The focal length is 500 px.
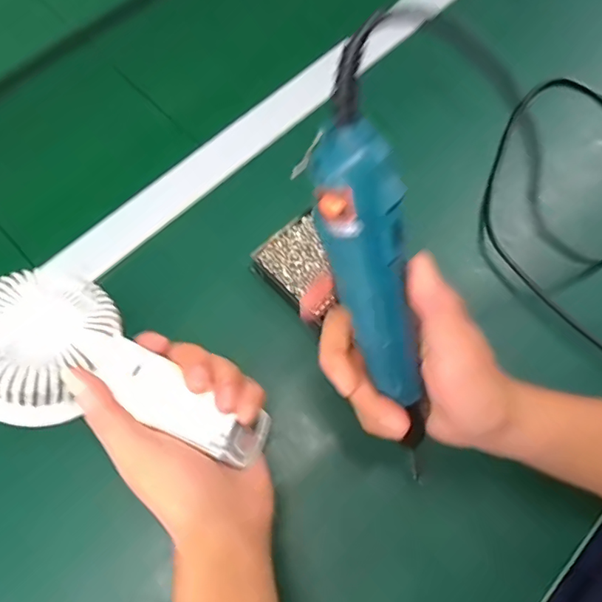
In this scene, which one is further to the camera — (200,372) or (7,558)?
(7,558)

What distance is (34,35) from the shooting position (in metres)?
0.93

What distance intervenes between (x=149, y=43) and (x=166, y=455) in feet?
3.06

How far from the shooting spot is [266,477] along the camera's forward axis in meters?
0.31

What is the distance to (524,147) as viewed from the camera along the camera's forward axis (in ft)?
1.52

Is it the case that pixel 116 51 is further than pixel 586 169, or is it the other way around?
pixel 116 51

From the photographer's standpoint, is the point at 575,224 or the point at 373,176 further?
the point at 575,224

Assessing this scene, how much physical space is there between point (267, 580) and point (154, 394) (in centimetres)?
11.9

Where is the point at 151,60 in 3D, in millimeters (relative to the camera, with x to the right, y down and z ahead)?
(-299, -481, 975)

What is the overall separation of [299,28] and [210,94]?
0.26 m

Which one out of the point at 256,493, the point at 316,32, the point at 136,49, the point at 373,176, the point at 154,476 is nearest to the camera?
the point at 373,176

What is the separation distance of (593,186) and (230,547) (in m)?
0.43

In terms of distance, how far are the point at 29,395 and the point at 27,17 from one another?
3.061ft

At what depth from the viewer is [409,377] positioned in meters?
0.28

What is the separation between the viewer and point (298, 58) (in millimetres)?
1097

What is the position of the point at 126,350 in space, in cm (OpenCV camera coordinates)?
(-10.3, 2.9, 30.1)

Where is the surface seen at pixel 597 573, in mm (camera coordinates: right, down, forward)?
(234, 214, 416)

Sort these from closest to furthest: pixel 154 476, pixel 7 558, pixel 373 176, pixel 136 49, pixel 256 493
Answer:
pixel 373 176
pixel 154 476
pixel 256 493
pixel 7 558
pixel 136 49

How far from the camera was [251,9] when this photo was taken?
0.99m

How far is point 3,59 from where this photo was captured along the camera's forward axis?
936mm

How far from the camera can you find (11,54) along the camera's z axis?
3.071 ft

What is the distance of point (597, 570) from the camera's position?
0.42 meters
